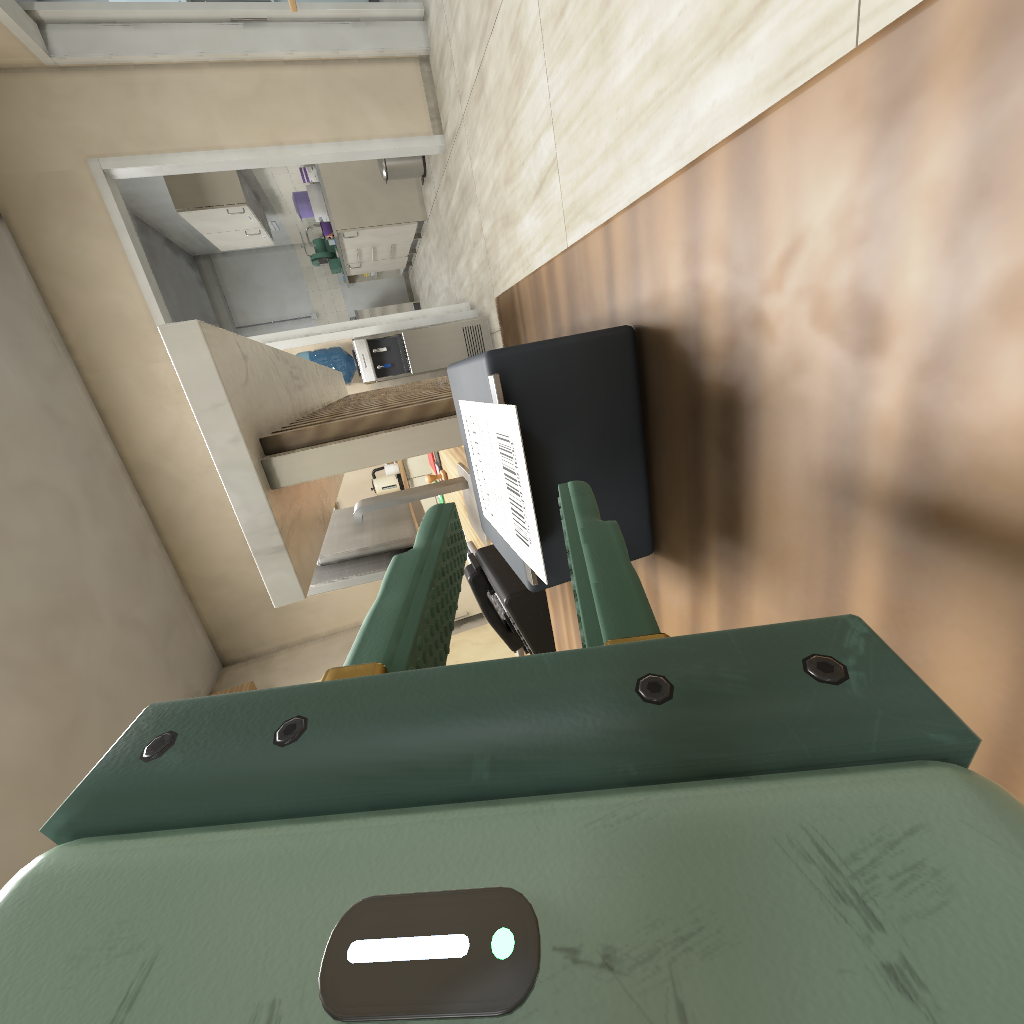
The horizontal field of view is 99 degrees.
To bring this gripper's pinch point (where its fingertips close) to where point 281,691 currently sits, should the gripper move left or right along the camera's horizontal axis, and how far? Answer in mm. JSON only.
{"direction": "left", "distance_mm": 36}

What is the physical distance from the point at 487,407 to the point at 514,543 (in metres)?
0.069

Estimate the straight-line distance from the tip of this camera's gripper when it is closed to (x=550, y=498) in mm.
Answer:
63

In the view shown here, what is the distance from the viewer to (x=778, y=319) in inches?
5.30

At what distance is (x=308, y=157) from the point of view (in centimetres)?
291.2

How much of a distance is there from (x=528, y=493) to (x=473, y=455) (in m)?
0.101

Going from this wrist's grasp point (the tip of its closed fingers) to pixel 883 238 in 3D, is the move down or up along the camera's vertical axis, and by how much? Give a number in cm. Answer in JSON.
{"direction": "up", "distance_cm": 6.7}

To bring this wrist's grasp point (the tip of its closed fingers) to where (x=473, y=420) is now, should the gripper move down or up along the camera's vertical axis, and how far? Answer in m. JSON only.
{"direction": "up", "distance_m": 0.052}

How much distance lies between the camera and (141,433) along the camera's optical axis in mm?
3026

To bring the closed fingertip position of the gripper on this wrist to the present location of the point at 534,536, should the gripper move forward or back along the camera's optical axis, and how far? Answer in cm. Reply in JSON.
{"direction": "forward", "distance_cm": 3.2}

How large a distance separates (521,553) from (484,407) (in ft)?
0.237

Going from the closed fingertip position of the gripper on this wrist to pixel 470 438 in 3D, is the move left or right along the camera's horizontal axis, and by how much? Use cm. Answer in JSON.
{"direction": "left", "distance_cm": 2.5}

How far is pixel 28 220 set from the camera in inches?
101.74

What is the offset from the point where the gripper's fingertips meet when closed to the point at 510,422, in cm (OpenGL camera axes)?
(0.0, 3.7, -2.1)

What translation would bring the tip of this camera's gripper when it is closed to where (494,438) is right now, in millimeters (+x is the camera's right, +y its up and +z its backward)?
(-8, 36, -51)

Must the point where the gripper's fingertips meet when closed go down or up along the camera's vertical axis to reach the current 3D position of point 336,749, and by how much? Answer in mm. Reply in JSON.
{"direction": "down", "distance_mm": 29}

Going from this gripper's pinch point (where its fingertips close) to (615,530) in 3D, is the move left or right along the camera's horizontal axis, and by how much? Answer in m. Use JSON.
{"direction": "right", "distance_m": 0.027}

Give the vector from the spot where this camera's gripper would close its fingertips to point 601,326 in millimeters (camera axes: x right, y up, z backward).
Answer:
(48, 101, -80)

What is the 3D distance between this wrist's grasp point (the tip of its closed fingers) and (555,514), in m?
0.066

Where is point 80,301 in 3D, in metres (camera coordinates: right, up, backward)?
(-2.715, 1.324, -2.748)
